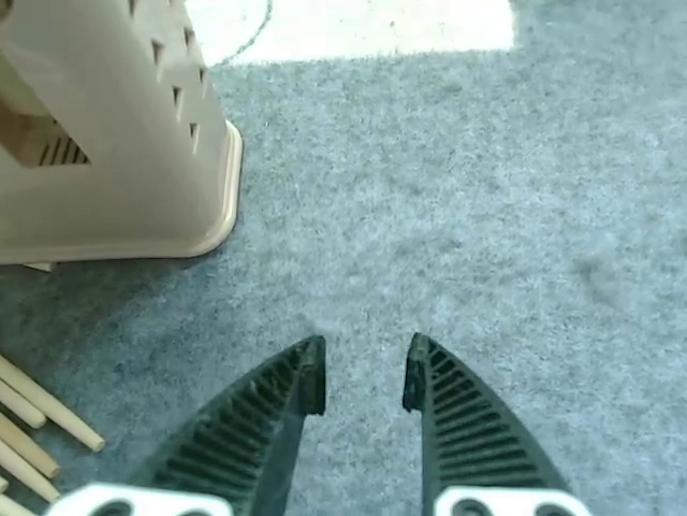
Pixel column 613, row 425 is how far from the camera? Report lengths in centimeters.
roughly 16.4 centimeters
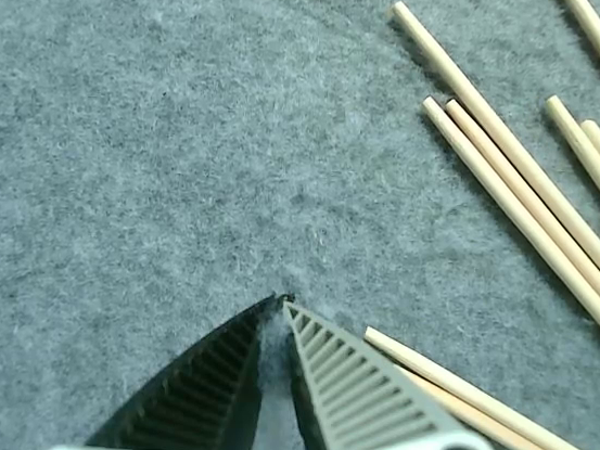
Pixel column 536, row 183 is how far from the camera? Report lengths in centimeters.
roughly 16.0 centimeters
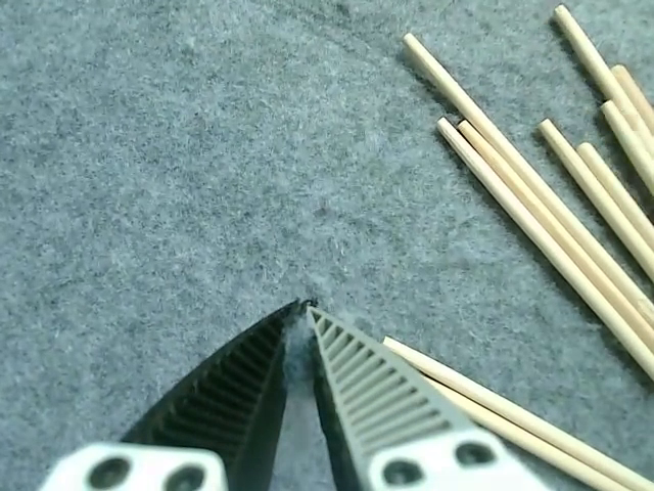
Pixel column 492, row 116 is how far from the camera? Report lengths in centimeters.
roughly 17.1 centimeters
